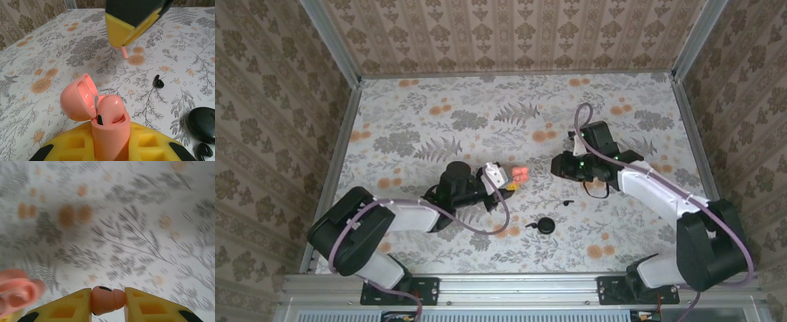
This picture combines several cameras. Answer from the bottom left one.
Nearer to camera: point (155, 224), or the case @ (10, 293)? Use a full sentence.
In the comparison between point (155, 224) and the case @ (10, 293), the closer to the camera is the case @ (10, 293).
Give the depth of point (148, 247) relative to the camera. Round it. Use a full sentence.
From where the picture was taken, point (148, 247) is about 18 cm away.
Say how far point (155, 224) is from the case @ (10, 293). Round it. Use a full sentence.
The case @ (10, 293) lies at a distance from point (155, 224) of about 16 cm.
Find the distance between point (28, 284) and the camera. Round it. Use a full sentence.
The range from the camera to point (28, 284) is 13 cm.
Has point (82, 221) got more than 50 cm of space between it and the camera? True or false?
false
